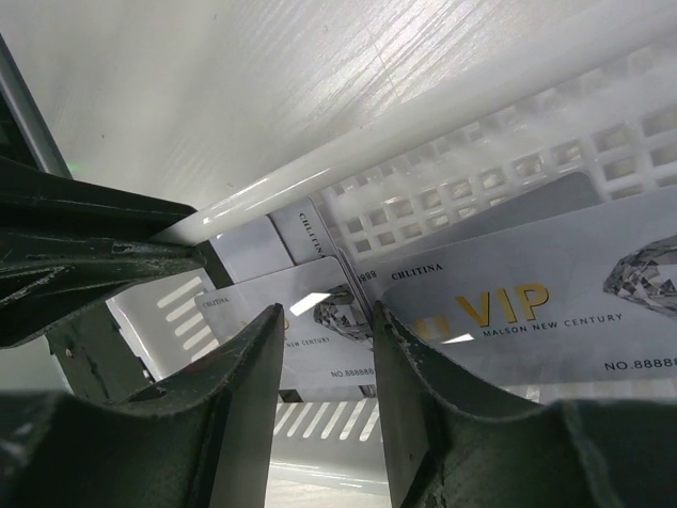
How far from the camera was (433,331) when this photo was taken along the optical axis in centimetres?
14.4

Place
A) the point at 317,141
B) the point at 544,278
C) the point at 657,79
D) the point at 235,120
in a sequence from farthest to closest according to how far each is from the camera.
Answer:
1. the point at 235,120
2. the point at 317,141
3. the point at 544,278
4. the point at 657,79

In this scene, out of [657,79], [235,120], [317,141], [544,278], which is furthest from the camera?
[235,120]

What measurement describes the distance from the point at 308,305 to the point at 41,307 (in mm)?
92

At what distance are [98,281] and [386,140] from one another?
0.339ft

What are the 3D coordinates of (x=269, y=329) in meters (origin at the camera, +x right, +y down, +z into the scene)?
(-0.019, 0.021, 0.117)

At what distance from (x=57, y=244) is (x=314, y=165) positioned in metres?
0.072

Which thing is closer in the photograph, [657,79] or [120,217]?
[657,79]

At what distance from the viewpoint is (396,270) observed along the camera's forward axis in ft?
0.469

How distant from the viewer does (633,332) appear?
0.114 m

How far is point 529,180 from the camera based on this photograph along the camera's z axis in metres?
0.120

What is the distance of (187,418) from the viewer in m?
0.050

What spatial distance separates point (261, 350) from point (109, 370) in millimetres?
259

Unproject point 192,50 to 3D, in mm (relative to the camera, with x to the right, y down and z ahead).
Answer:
(-68, -95, 195)

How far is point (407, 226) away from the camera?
140 mm

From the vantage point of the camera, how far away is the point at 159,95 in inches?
8.46

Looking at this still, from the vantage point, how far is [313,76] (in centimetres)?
16.0

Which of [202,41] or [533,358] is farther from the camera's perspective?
[202,41]

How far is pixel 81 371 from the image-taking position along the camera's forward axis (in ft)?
1.067

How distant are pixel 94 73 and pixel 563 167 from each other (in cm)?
25.6

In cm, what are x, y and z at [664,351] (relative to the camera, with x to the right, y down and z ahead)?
(8.8, 2.6, 11.2)

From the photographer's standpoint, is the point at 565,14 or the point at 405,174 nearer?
the point at 565,14

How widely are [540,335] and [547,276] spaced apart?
0.76 inches
